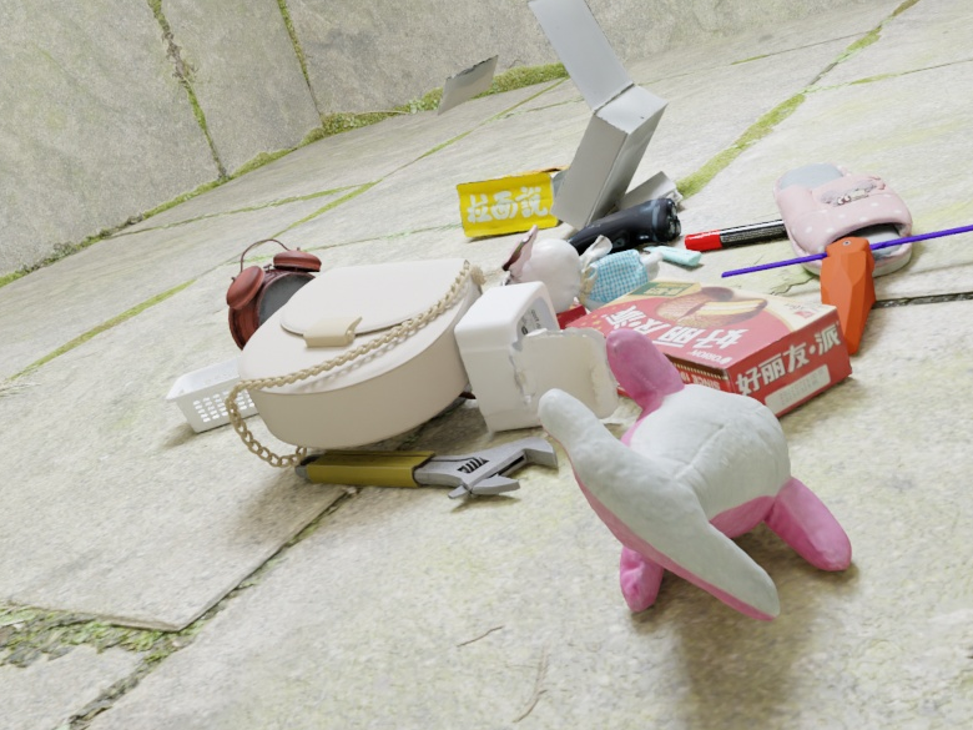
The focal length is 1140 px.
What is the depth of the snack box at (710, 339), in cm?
93.6
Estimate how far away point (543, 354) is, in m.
0.901
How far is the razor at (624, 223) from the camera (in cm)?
136.2
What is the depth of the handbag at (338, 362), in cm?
102.0
